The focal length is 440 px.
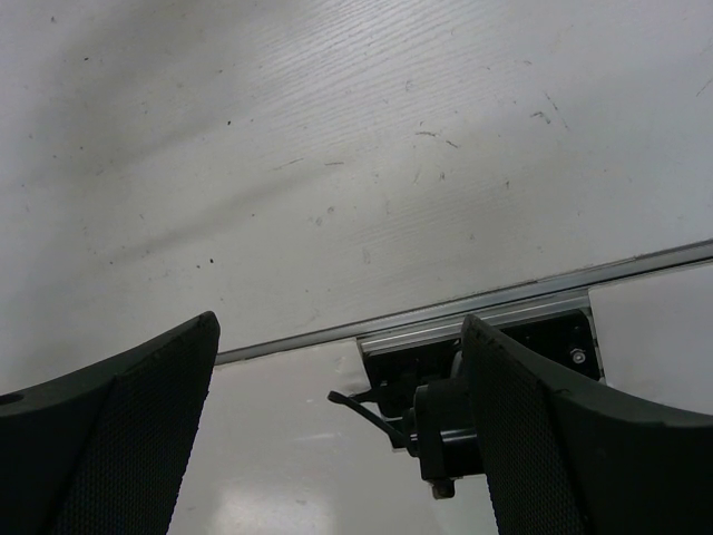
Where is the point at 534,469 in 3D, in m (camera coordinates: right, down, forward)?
(0.036, 0.040, 0.088)

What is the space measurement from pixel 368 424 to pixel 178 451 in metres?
0.347

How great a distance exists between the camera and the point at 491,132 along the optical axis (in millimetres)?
340

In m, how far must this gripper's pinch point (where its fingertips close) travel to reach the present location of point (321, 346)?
0.282

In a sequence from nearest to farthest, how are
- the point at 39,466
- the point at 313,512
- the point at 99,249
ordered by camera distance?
1. the point at 39,466
2. the point at 99,249
3. the point at 313,512

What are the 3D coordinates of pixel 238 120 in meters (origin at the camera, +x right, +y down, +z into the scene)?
(-0.103, -0.134, 0.379)

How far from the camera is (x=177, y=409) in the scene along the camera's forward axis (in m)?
0.116

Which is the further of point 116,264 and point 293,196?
point 116,264

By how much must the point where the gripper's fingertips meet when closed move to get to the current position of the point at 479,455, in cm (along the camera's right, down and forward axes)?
(7.8, 9.0, 10.5)

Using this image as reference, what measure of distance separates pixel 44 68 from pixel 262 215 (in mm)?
247

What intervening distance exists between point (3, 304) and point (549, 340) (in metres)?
0.593

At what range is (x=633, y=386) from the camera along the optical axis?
373 millimetres

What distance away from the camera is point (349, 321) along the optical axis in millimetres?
415

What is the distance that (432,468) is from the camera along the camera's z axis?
26.1cm

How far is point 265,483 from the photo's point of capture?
497 millimetres

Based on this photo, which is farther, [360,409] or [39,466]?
[360,409]

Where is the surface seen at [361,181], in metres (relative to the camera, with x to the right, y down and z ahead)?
(0.004, -0.079, 0.373)

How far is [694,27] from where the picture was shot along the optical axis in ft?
0.965

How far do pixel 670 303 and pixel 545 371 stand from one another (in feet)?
1.077

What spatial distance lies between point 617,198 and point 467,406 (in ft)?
0.669

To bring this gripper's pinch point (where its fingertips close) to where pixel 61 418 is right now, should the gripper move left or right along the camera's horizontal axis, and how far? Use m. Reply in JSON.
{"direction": "left", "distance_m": 0.042}

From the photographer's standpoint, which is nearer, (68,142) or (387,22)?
(387,22)

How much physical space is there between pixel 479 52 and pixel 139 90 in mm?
295

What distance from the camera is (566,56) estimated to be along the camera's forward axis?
0.314 meters

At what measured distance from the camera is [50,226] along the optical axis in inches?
17.91

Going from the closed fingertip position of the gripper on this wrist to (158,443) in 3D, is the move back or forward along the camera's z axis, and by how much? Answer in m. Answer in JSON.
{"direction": "back", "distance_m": 0.045}

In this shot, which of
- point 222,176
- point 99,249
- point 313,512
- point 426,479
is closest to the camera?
point 426,479
